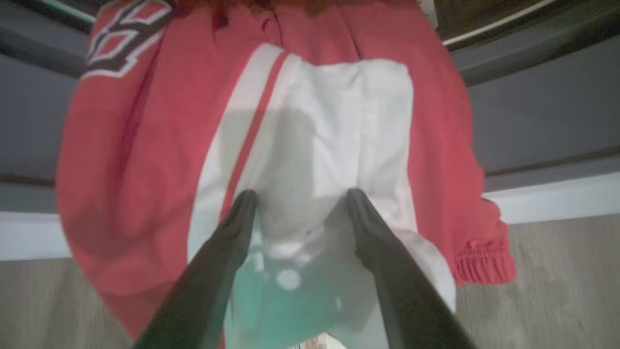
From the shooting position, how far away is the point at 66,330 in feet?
1.20

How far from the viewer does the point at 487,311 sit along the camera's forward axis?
457 mm

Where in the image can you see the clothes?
[121, 170]

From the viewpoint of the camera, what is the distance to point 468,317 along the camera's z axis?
0.45 metres

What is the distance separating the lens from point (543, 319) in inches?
18.51

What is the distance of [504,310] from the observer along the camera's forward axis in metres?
0.46

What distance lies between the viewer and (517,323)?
1.511ft

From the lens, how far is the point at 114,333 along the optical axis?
37.4cm
